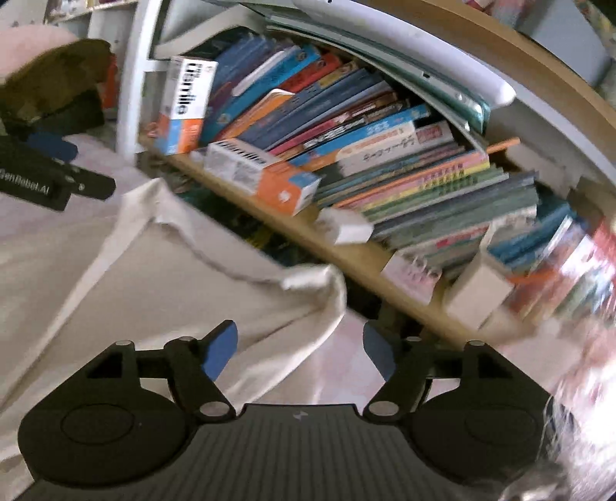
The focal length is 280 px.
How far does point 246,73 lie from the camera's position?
1.127 ft

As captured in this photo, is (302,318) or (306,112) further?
(306,112)

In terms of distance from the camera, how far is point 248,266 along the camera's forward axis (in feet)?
0.934

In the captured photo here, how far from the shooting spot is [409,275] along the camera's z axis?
30.2 cm

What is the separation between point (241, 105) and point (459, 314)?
15.53 inches

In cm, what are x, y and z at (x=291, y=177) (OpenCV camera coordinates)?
(-0.7, -9.5, 33.4)

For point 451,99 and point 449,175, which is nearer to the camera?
point 451,99

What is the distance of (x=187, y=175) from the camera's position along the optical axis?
40.9 cm

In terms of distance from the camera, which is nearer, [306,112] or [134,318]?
[134,318]

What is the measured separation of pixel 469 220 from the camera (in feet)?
0.946

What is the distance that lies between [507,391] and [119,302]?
0.260 meters

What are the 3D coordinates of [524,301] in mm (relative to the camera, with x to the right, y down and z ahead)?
(263, 51, 255)

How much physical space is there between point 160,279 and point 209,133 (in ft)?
0.892

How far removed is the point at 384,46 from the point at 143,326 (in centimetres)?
33.0

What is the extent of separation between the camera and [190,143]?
399 millimetres

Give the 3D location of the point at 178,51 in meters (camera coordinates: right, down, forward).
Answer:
(-0.185, -0.319, 0.335)

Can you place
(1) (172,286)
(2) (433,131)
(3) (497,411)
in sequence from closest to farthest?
1. (3) (497,411)
2. (1) (172,286)
3. (2) (433,131)

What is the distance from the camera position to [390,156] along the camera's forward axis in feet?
1.030

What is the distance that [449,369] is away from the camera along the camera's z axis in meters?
0.076

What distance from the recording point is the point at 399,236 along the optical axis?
1.092 ft

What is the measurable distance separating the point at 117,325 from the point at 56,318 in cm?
6.1

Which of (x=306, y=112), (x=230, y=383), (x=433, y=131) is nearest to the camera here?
(x=230, y=383)

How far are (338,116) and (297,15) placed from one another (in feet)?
0.470
